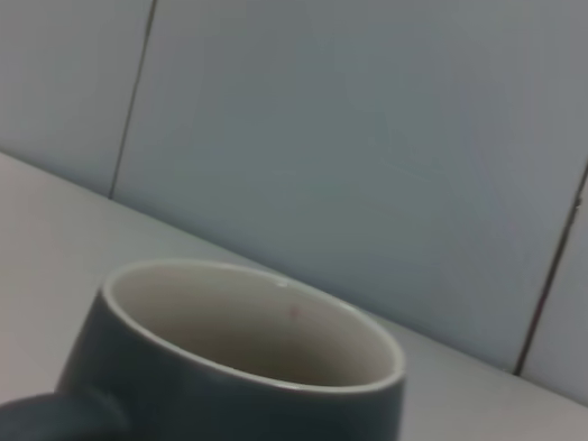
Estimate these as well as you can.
I need the actual distance from the spot at pixel (x=557, y=86) to the spot at pixel (x=45, y=305), not the on-screen one. (in millimeters)
Answer:
About 362 mm.
is the spot at pixel (x=45, y=305) behind the spot at pixel (x=557, y=378) depth-wise
Answer:
No.
Depth ordering question: the spot at pixel (x=3, y=366) in front of the spot at pixel (x=250, y=256) relative to the camera?
Answer:
Yes.
Give the depth of the spot at pixel (x=553, y=287) relative to the camera. (in millimeters)
Answer:
About 492 mm.
please estimate depth for the spot at pixel (x=370, y=283)
(in millimeters)
Answer:
About 547 mm.
What's the distance from my viewpoint to the spot at pixel (x=557, y=86)? (in millimeters)
Answer:
About 476 mm.
